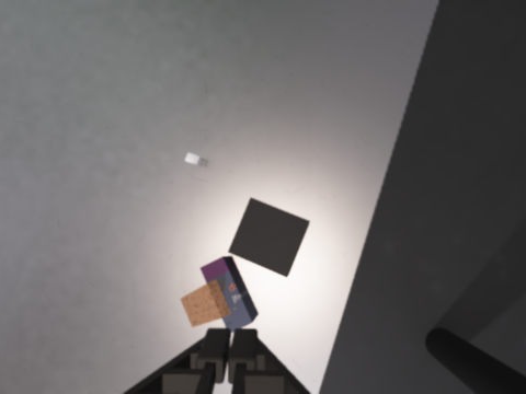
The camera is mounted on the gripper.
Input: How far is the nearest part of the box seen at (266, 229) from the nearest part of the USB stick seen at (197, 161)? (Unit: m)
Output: 0.095m.
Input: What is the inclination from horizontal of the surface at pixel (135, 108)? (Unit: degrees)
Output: 0°.
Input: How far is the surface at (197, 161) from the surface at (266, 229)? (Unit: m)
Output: 0.160m.
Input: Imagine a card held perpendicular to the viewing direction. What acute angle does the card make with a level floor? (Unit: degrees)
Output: 10°.
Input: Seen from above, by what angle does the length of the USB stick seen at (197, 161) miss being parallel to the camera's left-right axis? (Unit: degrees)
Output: 22°.
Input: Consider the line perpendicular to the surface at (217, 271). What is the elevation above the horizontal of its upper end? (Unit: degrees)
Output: 90°.
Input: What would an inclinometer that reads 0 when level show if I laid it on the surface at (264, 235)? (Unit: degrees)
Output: 0°.
